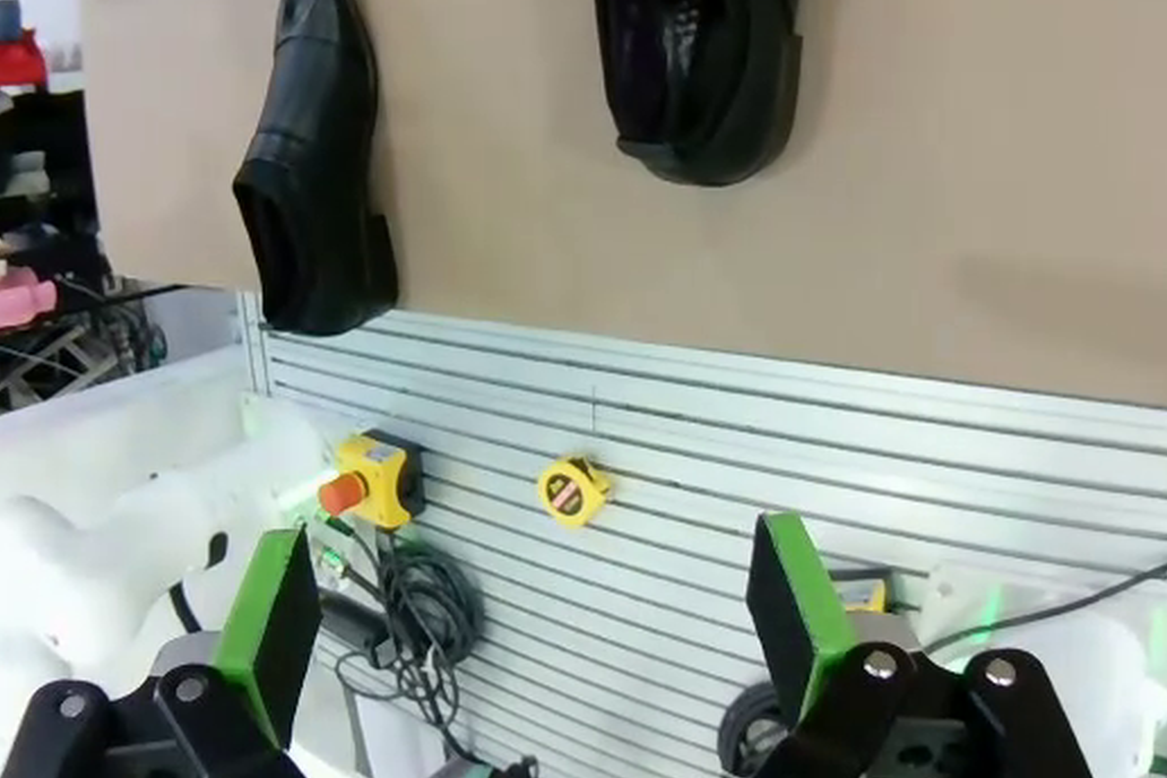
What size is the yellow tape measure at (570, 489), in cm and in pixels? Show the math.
Physical size ≈ 5.5 cm
Edge pixels: (549, 468), (594, 512)
Size in the image = sqrt((594 - 549)^2 + (512 - 468)^2) = 63 px
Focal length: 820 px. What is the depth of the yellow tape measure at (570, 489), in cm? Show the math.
Depth = focal length * physical size / size in the image = 820 * 5.5 / 63 = 71.6 cm
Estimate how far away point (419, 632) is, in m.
0.877
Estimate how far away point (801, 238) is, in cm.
40.8
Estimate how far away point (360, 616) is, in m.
0.933
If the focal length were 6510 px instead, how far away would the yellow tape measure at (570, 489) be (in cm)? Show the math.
Depth = focal length * physical size / size in the image = 6510 * 5.5 / 63 = 568.3 cm
